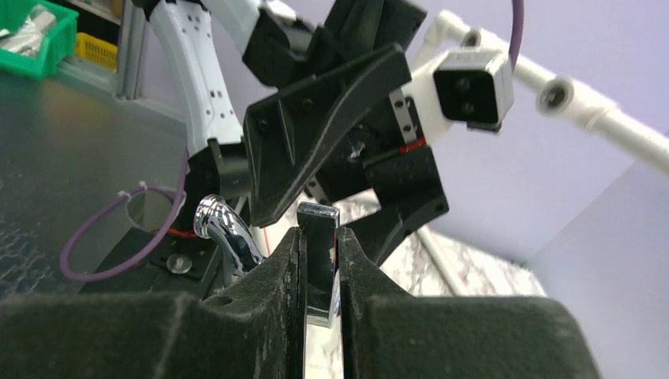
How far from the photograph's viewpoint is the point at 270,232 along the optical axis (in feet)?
1.856

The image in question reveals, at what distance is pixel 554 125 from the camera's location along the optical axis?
0.716 m

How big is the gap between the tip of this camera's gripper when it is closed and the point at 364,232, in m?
0.106

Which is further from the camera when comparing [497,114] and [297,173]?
[497,114]

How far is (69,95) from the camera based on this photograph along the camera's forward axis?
1.967 feet

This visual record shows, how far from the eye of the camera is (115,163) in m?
0.527

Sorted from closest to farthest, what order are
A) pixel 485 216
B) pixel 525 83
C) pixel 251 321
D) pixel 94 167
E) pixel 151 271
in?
1. pixel 251 321
2. pixel 525 83
3. pixel 151 271
4. pixel 94 167
5. pixel 485 216

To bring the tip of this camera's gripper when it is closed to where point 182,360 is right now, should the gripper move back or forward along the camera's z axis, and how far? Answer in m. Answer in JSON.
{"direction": "back", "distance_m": 0.113}

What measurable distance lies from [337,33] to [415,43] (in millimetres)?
425

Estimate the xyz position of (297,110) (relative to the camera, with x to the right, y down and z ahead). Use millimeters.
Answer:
(-22, -47, 199)

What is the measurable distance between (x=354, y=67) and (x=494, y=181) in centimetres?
70.9

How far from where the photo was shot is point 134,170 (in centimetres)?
53.3

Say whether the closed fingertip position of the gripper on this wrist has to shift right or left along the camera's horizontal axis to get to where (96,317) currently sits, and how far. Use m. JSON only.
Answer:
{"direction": "left", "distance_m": 0.018}

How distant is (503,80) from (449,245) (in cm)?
63.5

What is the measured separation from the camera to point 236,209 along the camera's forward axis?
43.6cm

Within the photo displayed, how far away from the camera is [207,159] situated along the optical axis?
0.410 meters

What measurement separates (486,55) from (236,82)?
0.586 metres

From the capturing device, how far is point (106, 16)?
176.0 cm

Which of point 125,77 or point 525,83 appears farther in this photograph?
point 125,77

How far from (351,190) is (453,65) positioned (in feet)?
0.375

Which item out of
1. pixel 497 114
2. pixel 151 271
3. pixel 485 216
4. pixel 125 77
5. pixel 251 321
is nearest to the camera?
pixel 251 321

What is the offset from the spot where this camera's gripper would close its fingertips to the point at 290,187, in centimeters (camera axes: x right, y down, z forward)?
(-1.7, -2.1, 1.6)

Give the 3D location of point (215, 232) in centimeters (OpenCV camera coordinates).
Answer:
(-5.2, 1.8, 14.7)

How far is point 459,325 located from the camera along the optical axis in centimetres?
3.2

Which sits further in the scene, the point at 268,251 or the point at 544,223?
the point at 544,223

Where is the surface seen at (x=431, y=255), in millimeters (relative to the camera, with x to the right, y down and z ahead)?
(197, 134, 713)

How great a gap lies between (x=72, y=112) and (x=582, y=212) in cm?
109.4
